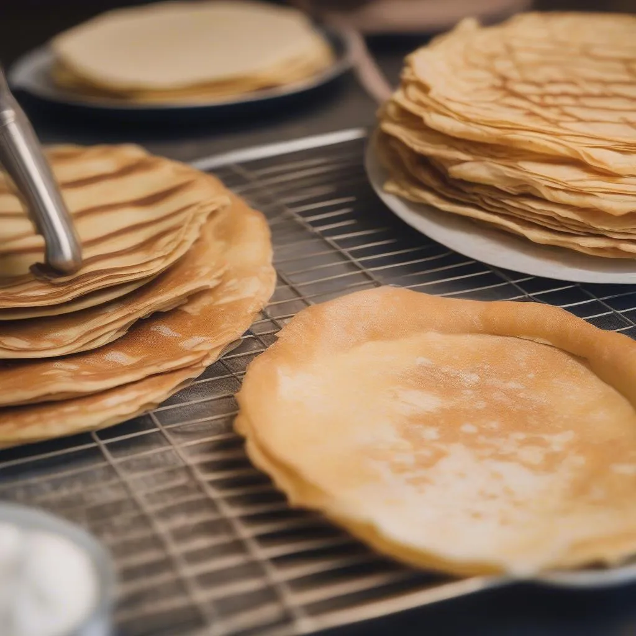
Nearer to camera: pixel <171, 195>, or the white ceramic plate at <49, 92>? Pixel <171, 195>, I think.
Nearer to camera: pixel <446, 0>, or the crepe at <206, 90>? The crepe at <206, 90>, I think.
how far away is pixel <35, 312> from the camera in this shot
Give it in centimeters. I'd estimate 69.7 cm.
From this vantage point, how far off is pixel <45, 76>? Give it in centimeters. That's 107.5 cm.
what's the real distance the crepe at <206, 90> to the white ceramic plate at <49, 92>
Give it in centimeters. roughly 12.7 cm
